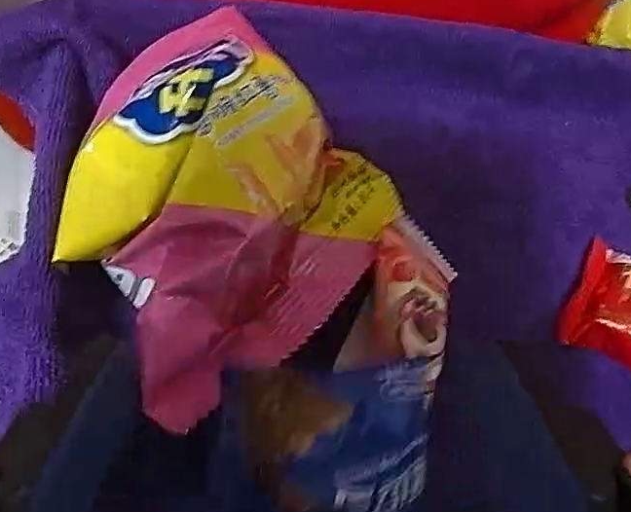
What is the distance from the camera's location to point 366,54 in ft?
0.70

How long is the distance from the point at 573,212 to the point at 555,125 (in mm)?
47

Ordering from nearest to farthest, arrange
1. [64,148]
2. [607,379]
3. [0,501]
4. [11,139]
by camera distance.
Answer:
[0,501] → [64,148] → [11,139] → [607,379]

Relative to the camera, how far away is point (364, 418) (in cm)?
13.7

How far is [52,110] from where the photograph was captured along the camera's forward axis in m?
0.16

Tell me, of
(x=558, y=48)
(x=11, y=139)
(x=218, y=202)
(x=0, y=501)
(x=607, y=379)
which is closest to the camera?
(x=0, y=501)

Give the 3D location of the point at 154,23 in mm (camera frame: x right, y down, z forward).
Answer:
(-53, -75, 179)

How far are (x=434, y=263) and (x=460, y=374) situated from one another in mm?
38

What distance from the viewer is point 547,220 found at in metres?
0.23

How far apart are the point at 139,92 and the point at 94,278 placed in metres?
0.05

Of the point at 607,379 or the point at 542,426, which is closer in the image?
the point at 542,426

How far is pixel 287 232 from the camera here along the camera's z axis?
0.465 ft

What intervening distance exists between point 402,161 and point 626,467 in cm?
16.3

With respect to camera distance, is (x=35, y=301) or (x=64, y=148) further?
(x=64, y=148)

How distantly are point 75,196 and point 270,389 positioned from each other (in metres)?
0.07

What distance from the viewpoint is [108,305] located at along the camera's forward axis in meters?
0.15

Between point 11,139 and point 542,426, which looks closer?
point 542,426

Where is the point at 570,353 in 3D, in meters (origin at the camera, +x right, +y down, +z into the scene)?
(0.093, 0.038, 0.205)

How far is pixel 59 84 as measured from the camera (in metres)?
0.16

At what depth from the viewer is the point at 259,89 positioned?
0.14m

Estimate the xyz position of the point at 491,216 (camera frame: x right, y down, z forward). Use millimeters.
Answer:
(68, -14, 224)

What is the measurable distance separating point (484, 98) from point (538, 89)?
29 mm

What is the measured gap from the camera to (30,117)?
0.17 metres
